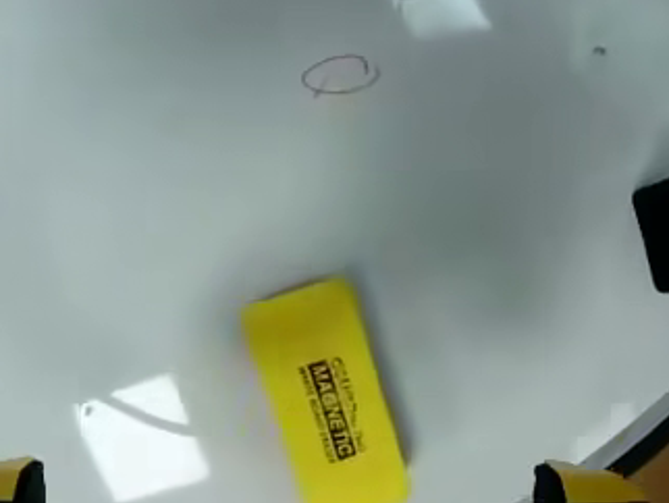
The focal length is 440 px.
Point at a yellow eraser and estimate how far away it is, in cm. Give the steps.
Location: (308, 343)
Edge pixels: (280, 419), (379, 387)
Apparent span = √((379 − 280)² + (419 − 387)²) = 104 px
Real span ≈ 4.4 cm
Depth = focal length × real span / apparent span = 440 × 4.4 / 104 = 18.6 cm
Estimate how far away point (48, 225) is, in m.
0.210
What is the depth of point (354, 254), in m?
0.212
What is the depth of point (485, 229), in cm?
21.5
